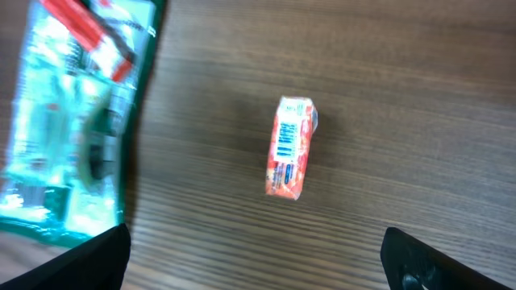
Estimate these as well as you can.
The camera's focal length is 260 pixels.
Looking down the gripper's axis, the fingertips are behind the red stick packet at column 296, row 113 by 0.103 m.
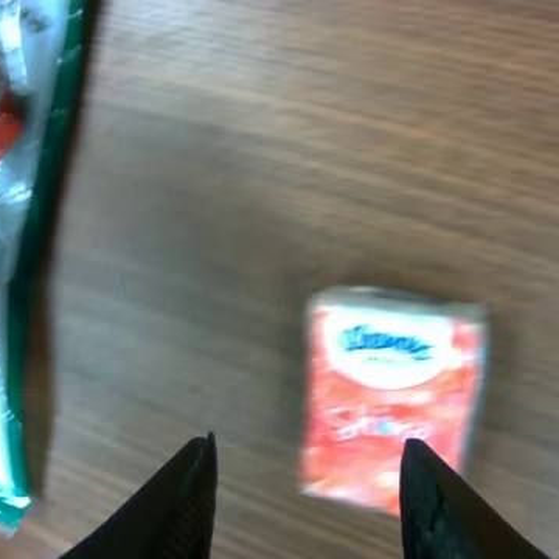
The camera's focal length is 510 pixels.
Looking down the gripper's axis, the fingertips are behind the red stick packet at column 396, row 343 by 0.061 m.
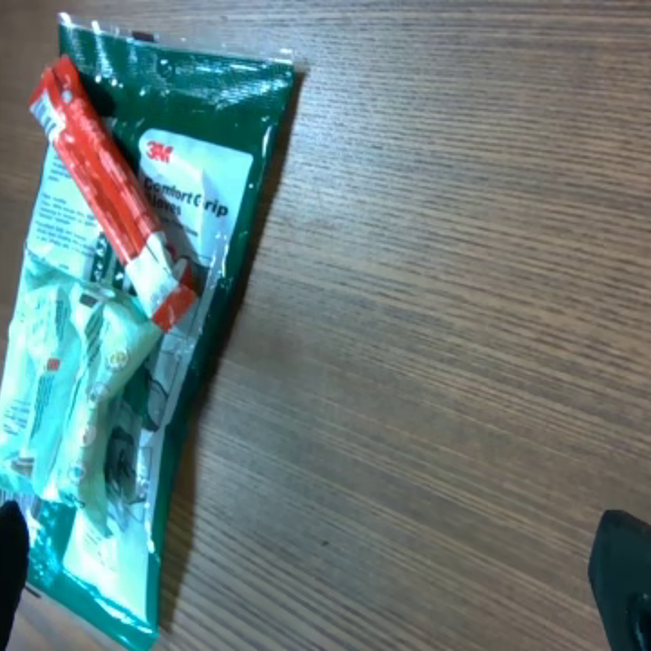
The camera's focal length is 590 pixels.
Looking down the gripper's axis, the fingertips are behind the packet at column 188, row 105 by 0.213 m.
